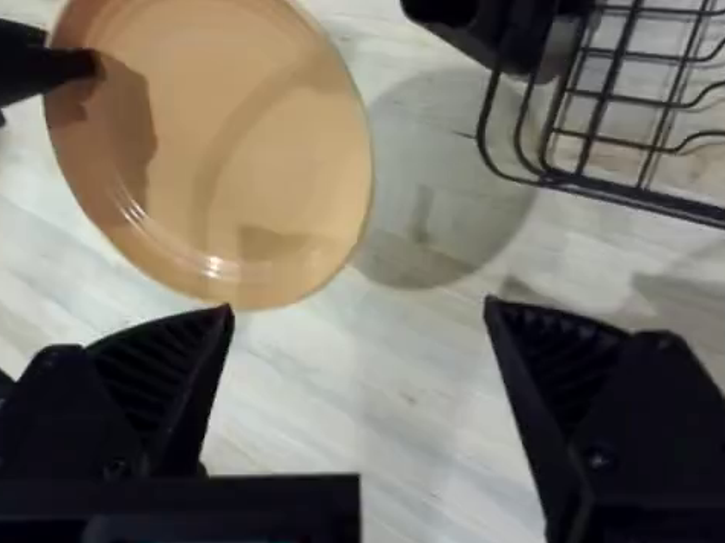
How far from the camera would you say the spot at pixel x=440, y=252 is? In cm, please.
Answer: 44.0cm
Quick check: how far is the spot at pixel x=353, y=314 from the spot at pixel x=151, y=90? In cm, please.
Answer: 25.9cm
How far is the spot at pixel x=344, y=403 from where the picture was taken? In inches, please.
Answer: 19.1in
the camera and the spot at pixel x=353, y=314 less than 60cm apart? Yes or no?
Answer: Yes
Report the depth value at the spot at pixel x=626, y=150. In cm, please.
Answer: 37.3cm
